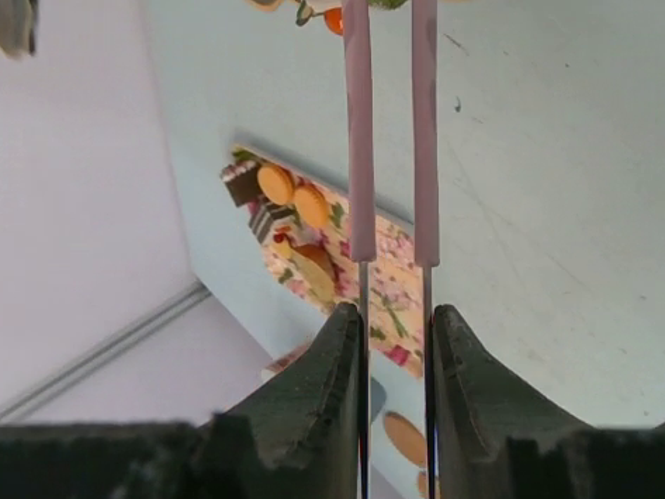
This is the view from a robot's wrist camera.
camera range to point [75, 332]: 107.5 cm.
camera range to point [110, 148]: 85.7 cm.
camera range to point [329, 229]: 66.5 cm.
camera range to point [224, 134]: 75.1 cm.
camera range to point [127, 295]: 110.7 cm.
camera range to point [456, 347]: 10.4 cm.
